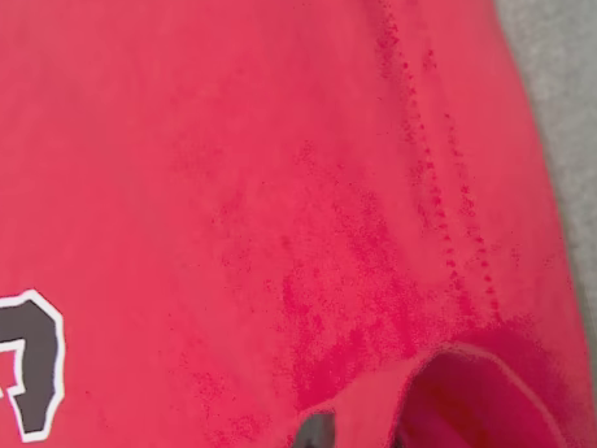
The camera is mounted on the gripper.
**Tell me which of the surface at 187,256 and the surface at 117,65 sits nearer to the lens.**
the surface at 187,256

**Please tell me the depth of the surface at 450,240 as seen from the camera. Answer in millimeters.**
104 mm

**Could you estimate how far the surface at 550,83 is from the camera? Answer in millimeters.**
102 mm

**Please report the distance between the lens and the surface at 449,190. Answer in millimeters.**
105 mm

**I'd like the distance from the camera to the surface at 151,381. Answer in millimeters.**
148 mm

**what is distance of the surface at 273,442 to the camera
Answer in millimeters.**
123 mm

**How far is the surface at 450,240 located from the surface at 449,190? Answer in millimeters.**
8 mm

